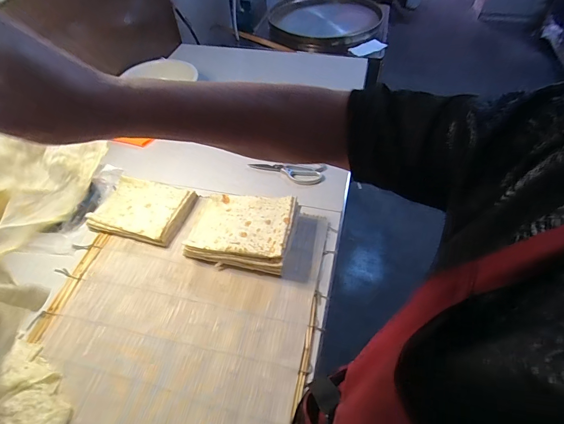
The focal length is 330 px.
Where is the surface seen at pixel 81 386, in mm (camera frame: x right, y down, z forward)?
(-353, 307, 582)

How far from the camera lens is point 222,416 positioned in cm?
54.4

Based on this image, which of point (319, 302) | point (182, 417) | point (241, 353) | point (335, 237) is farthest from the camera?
point (335, 237)

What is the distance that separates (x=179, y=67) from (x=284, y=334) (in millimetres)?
929

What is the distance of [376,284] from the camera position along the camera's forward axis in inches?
68.06

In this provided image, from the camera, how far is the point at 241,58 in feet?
4.759

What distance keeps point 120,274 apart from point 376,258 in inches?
55.11

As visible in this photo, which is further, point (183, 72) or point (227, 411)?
point (183, 72)

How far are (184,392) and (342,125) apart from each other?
519 mm

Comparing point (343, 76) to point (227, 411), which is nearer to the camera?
point (227, 411)

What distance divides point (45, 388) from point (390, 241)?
5.286 feet

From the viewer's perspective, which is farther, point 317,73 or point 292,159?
point 317,73

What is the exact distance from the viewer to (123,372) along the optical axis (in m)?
0.593

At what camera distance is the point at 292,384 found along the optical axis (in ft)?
1.873

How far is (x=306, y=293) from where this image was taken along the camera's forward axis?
2.244 feet

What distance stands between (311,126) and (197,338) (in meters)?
0.489

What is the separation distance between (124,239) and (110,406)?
0.353 m

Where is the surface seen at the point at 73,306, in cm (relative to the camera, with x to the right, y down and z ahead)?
(-43.2, 19.5, 68.6)

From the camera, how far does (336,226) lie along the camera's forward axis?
805mm

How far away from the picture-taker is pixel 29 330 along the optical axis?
650 mm

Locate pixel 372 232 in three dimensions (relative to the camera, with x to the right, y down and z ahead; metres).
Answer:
(0.511, 0.116, 1.872)

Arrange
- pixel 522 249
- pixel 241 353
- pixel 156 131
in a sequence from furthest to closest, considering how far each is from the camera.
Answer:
pixel 241 353
pixel 156 131
pixel 522 249

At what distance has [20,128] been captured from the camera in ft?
0.711
